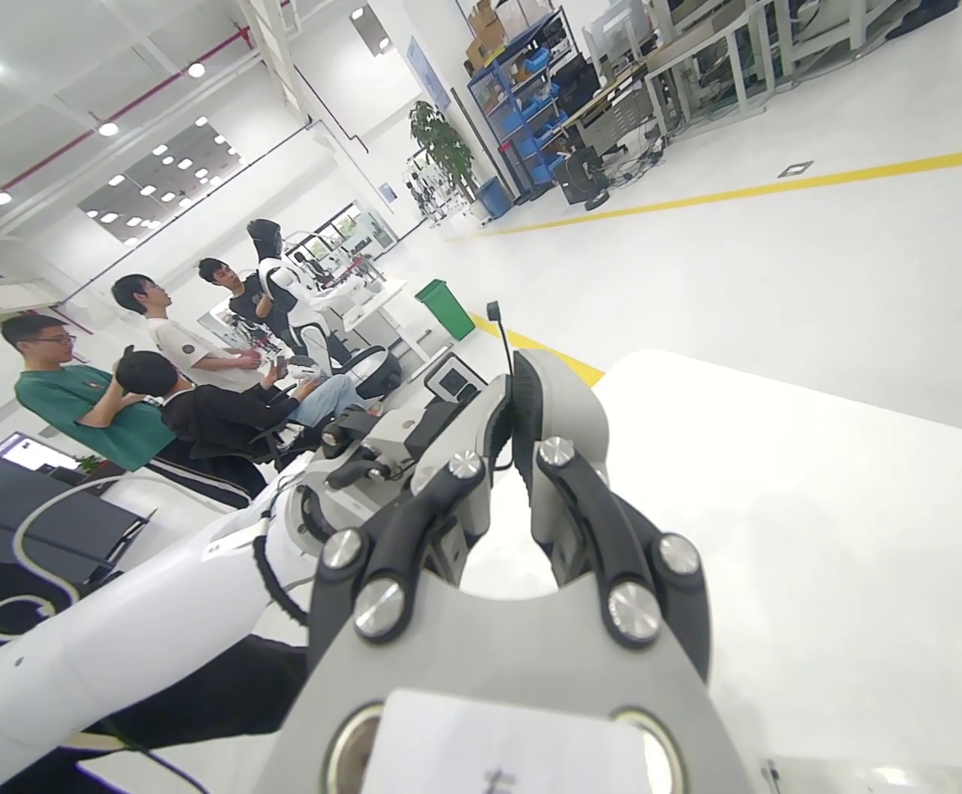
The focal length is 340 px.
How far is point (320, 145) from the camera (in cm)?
526.5
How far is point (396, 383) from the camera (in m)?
2.789
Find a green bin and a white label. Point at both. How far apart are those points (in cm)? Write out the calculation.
Green bin: pixel (436, 296), depth ≈ 257.7 cm
White label: pixel (436, 743), depth ≈ 4.4 cm
Difference across the image ≈ 83.5 cm
Depth difference = 257.7 − 4.4 = 253.3 cm
Straight-line distance = √(difference across the image² + depth difference²) = √(83.5² + 253.3²) = 266.7 cm
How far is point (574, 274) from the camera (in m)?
2.490
